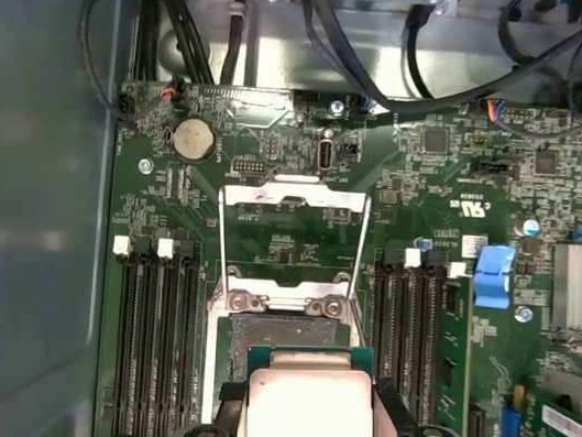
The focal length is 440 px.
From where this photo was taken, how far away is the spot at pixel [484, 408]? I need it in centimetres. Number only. 21.8
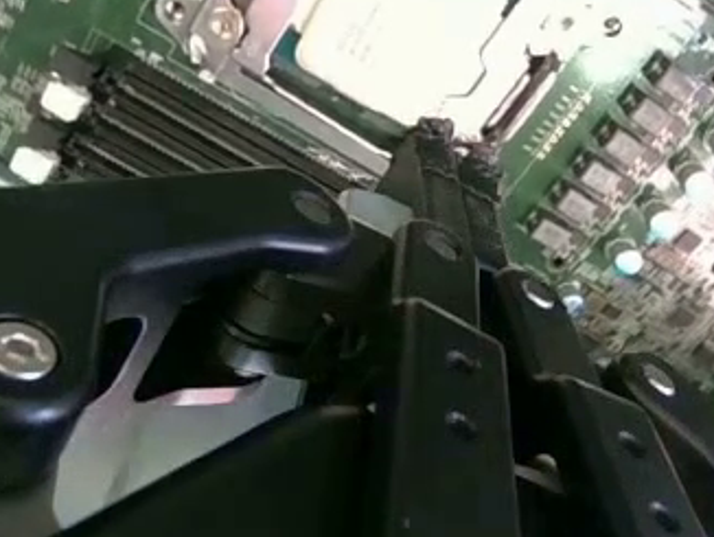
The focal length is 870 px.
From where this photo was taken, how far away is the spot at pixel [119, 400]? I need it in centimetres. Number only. 9.6
